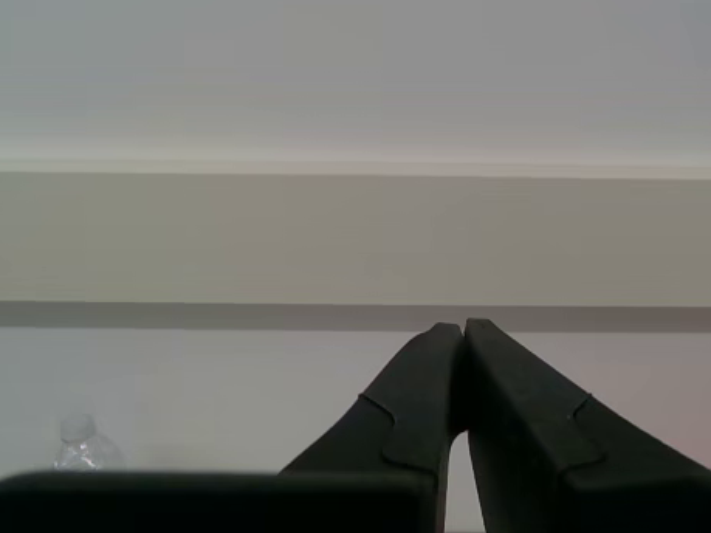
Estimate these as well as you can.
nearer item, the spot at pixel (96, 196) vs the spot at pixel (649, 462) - the spot at pixel (649, 462)
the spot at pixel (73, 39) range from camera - 17.2 inches
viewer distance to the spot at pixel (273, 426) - 19.3 inches
